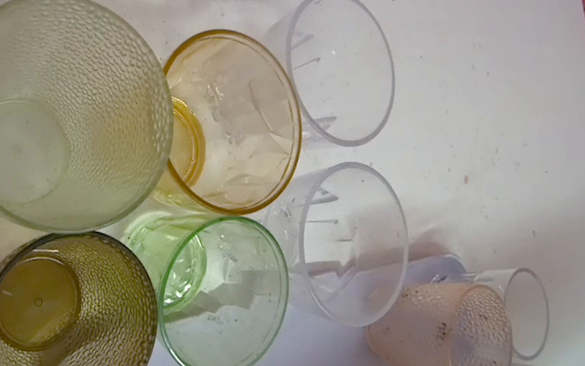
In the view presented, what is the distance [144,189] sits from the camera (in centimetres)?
17.4

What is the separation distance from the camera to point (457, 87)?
0.510 meters

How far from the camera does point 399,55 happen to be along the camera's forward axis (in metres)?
0.458

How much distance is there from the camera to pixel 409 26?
0.470m

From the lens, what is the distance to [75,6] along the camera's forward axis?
0.162 meters

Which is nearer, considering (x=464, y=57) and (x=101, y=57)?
(x=101, y=57)

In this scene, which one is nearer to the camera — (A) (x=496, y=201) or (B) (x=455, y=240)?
(B) (x=455, y=240)

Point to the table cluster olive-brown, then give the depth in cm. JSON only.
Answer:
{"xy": [65, 330], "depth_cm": 24.7}

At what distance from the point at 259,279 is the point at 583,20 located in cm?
64.3

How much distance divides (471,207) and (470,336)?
0.179 metres

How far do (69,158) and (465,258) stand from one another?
1.238ft

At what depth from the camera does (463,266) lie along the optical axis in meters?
0.482

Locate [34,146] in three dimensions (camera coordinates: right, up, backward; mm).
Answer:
(-141, 19, -242)

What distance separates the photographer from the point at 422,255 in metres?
0.453

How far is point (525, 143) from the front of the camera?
1.925ft

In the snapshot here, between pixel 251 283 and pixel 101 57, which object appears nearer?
pixel 101 57

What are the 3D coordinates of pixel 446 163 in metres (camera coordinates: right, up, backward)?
(0.136, 0.018, -0.485)

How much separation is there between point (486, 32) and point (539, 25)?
4.59 inches
